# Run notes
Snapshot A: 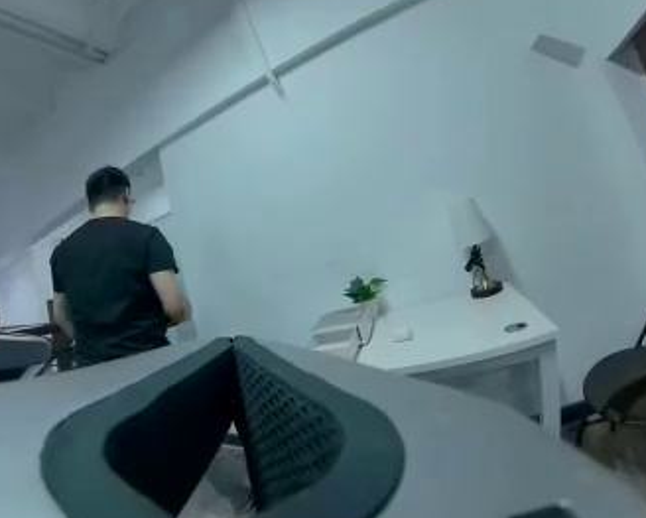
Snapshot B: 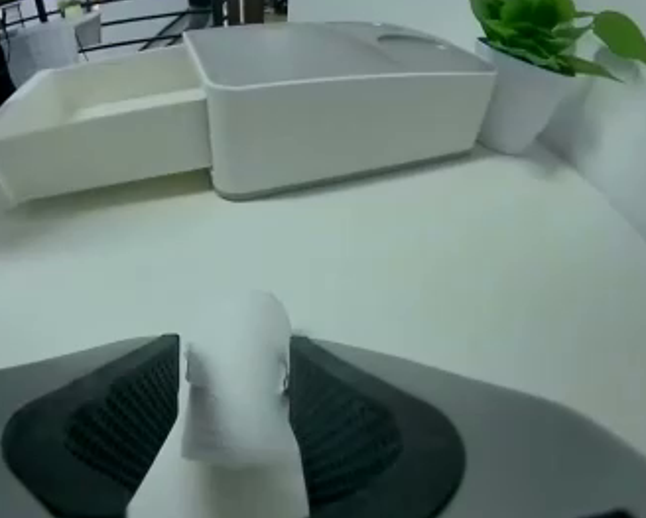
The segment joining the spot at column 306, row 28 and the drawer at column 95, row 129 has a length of 0.25 metres.
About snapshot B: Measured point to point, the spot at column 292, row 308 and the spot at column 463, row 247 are 0.13 metres apart.
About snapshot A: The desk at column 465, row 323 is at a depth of 1.03 metres.
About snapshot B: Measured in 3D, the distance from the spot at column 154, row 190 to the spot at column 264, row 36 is 0.18 metres.
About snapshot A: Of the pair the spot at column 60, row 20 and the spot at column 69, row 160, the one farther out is the spot at column 69, row 160.
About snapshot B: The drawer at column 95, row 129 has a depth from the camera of 0.14 metres.
